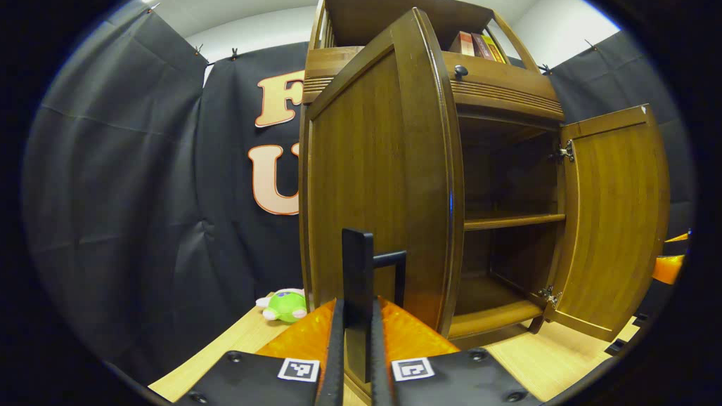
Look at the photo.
[request] For the spot at (193, 304) and the spot at (481, 305), how much farther from the camera is the first, in centimetres? Spell it out.
[reply] fifteen centimetres
[request] Let me check the distance from the spot at (427, 191) to the spot at (427, 147). Report lengths in centimetres. Spell it out.
[reply] three centimetres
[request] Give me the depth of the spot at (291, 57). Report lengths in centimetres. Spell it out.
[reply] eighty-seven centimetres
